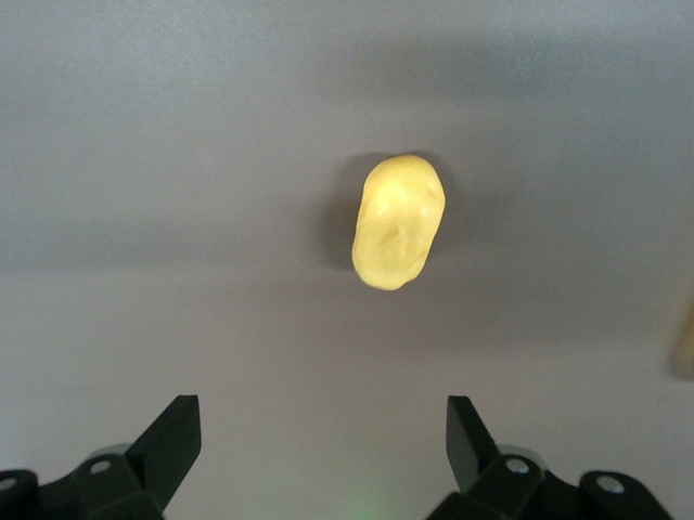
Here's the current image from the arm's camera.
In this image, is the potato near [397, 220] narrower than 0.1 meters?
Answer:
Yes.
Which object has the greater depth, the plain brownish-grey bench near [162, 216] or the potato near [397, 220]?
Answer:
The plain brownish-grey bench.
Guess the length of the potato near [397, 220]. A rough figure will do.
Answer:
Approximately 0.09 meters.
